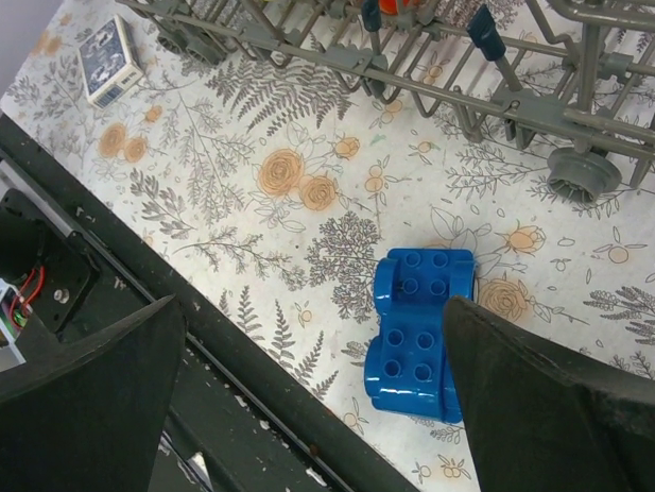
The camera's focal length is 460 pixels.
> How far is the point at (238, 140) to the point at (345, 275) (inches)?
6.3
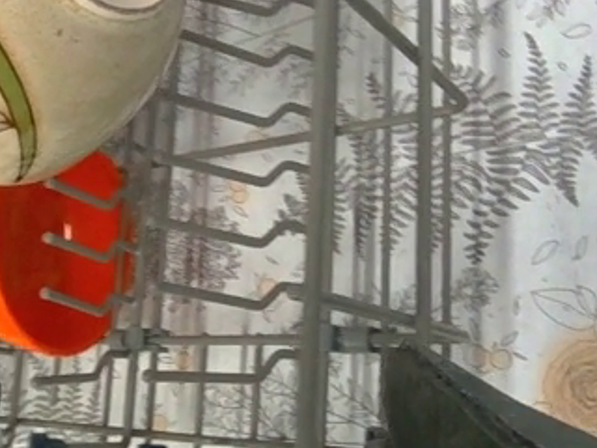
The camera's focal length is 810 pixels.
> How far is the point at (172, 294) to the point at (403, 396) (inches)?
11.3
